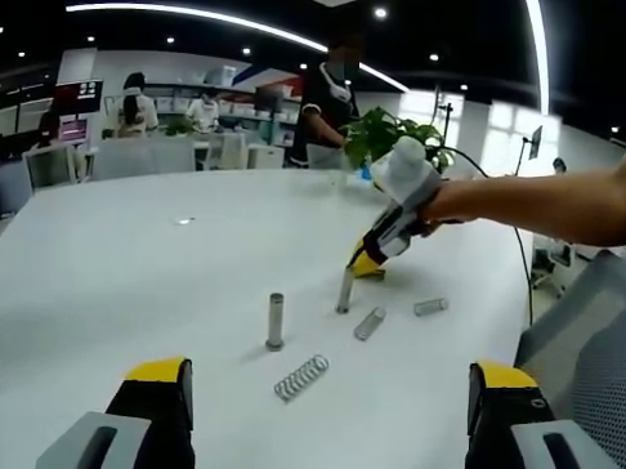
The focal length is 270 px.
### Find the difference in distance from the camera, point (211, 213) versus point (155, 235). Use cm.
15.8 centimeters

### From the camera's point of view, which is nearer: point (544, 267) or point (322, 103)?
point (322, 103)

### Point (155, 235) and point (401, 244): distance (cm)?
40.8 centimeters

